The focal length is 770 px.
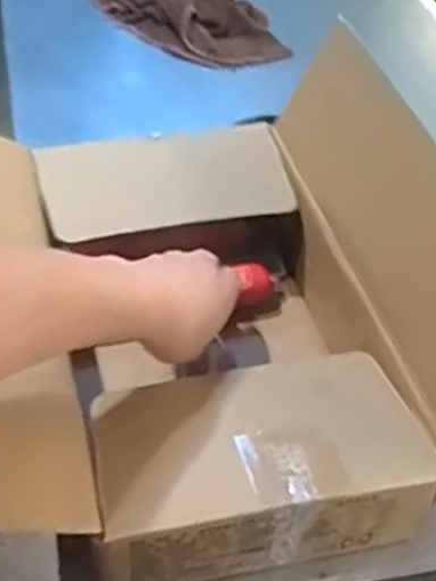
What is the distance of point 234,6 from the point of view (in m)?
0.921

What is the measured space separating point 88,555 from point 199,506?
96 mm

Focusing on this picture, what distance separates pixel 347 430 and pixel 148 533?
139mm

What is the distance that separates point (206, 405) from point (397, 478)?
122 mm

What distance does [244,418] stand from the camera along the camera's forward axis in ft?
1.564

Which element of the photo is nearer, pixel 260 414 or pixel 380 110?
pixel 260 414

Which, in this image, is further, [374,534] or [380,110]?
[380,110]

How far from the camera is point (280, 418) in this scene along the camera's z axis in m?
0.479

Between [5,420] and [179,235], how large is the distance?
220 mm

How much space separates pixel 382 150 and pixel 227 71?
1.228 ft

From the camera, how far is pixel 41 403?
0.438 meters

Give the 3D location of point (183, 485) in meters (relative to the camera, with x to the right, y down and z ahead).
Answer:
(-0.020, 0.112, 0.436)

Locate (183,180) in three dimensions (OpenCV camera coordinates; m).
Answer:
(-0.030, -0.091, 0.643)

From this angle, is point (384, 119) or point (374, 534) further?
point (384, 119)

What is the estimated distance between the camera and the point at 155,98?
32.95 inches

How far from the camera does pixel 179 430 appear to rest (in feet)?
1.531

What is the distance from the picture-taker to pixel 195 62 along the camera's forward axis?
2.876ft

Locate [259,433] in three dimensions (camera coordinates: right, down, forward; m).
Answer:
(0.025, 0.087, 0.469)

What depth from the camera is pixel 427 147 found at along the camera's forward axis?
0.525m

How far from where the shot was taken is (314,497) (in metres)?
0.437

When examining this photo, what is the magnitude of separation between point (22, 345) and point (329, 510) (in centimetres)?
21.0
